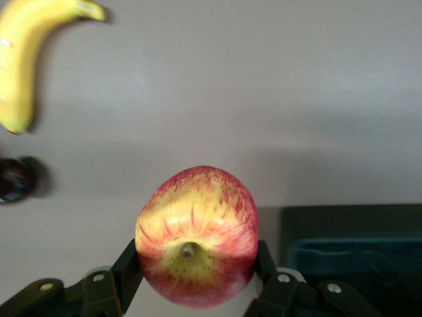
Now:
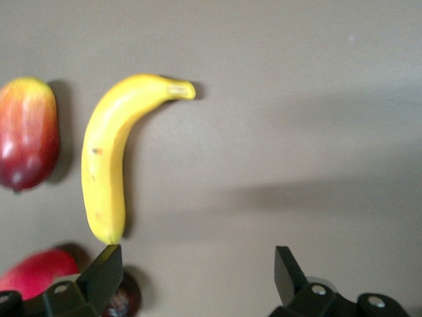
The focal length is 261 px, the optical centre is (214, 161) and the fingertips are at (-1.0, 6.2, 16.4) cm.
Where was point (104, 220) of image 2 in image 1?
[8, 108]
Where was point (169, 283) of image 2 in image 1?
[64, 176]
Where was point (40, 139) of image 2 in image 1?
out of view
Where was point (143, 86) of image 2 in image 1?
out of view
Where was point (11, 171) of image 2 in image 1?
out of view
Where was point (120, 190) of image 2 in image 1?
[27, 87]
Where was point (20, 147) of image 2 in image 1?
out of view
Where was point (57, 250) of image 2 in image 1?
out of view
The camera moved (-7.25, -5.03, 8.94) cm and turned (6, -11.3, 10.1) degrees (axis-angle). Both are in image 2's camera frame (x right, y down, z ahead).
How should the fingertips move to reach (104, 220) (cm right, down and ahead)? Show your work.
Same point in image 1: (8, 108)
Lens distortion: small
With the camera's turn undone = (8, 108) rotated by (-6, 11.3, -10.1) degrees = (79, 168)
Disparity in y = 168 − 220 = -52 px
Pixels from centre = 168 − 161 = 7 px
Depth = (focal length × move down − pixels from centre × move ahead) / disparity = (261 × (-5.03) − 7 × 8.94) / (-52) = (-1312.83 − 62.58) / (-52) = -1375.41 / (-52) = 26.5 cm
Right of the camera = (x − centre x) × depth / focal length = (104 − 214) × 26.5 / 261 = -11.2 cm
Down from the camera = (y − centre y) × depth / focal length = (220 − 161) × 26.5 / 261 = 6.0 cm
Offset = (right, down, depth) − fingertips = (-11.2, 6.0, 26.5) − (-1.0, 6.2, 16.4) = (-10.2, -0.2, 10.1) cm
If I closed now, would that point be between the fingertips? no
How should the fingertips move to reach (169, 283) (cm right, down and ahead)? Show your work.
Same point in image 1: (64, 176)
Lens distortion: small
With the camera's turn undone = (64, 176) rotated by (-6, 11.3, -10.1) degrees = (131, 221)
Disparity in y = 221 − 283 = -62 px
Pixels from centre = 221 − 161 = 60 px
Depth = (focal length × move down − pixels from centre × move ahead) / disparity = (261 × (-5.03) − 60 × 8.94) / (-62) = (-1312.83 − 536.4) / (-62) = -1849.23 / (-62) = 29.8 cm
Right of the camera ≈ -5.2 cm
Down from the camera ≈ 14.1 cm
Offset = (right, down, depth) − fingertips = (-5.2, 14.1, 29.8) − (-1.0, 6.2, 16.4) = (-4.2, 7.9, 13.4) cm
If I closed now, would that point be between the fingertips? no
